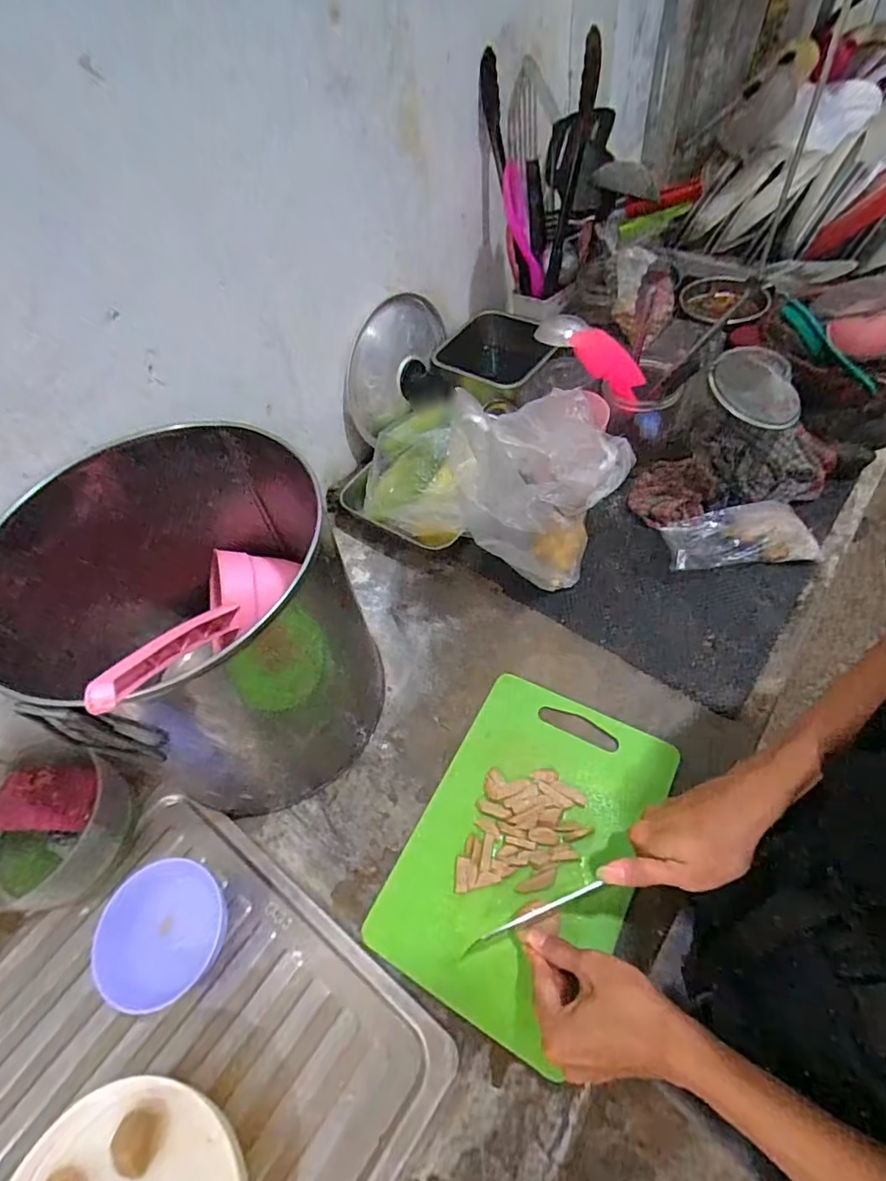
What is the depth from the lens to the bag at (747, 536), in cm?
66.1
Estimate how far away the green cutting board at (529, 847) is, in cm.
52.4
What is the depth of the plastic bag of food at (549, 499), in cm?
60.5
